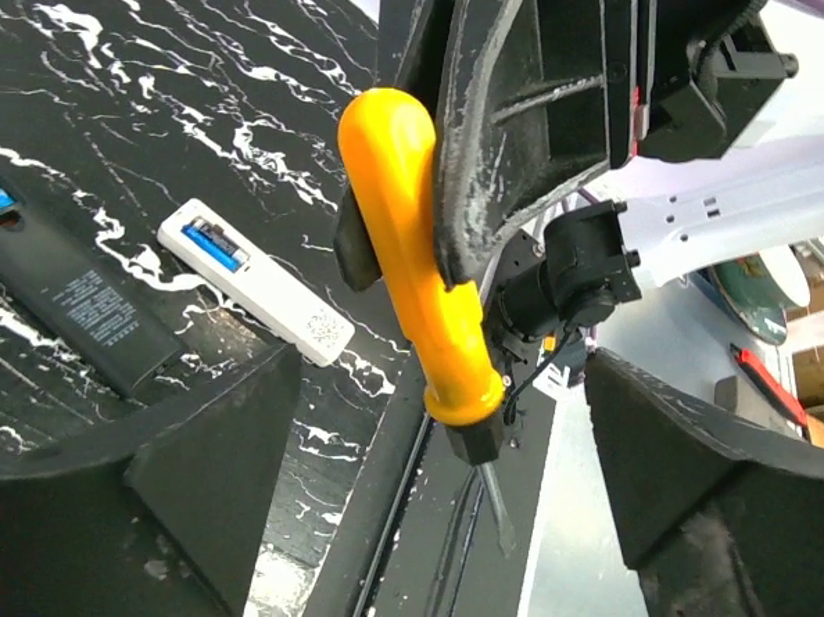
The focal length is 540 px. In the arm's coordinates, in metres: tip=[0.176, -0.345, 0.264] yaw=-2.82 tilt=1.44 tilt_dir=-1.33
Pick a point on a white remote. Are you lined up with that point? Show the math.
White remote: pixel (196, 235)
Where the gripper would land if lowered vertically: (213, 496)
Gap right in the picture ≈ -0.054 m
Gap up in the picture ≈ 0.160 m
Picture right, in the arm's axes = (cos(yaw), sin(yaw)) = (cos(-2.82), sin(-2.82)) = (-0.949, -0.316)
Picture up, in the arm's axes = (-sin(yaw), cos(yaw)) = (0.316, -0.949)
Move = gap right × picture right + gap up × picture up = -0.054 × (-0.949, -0.316) + 0.160 × (0.316, -0.949) = (0.102, -0.135) m
New position = tip + move = (0.176, -0.345) + (0.102, -0.135) = (0.278, -0.480) m
Distance to move = √(0.102² + (-0.135)²) = 0.169 m
Lined up (within 0.02 m)? 0.169 ≥ 0.02, so no
